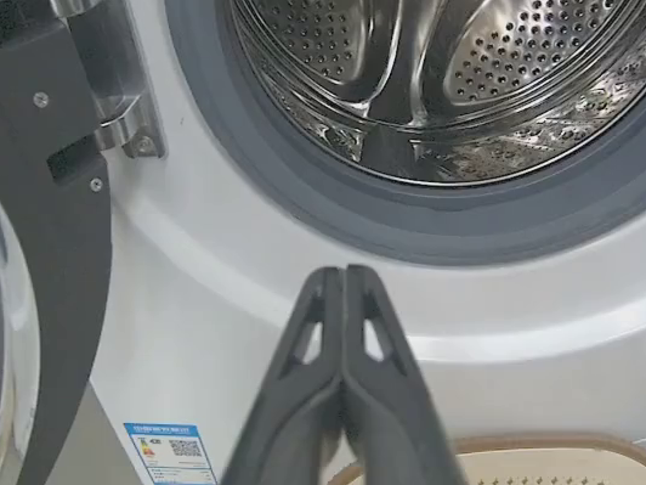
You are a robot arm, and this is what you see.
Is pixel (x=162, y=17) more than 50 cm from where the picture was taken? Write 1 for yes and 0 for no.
0

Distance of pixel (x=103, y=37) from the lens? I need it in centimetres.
~34 cm

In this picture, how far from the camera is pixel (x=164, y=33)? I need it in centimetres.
~34 cm

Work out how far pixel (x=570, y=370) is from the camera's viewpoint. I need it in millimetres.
~440 mm

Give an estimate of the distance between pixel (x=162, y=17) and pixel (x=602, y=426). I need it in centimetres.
~45 cm

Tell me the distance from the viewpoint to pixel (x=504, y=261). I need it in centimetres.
~41 cm

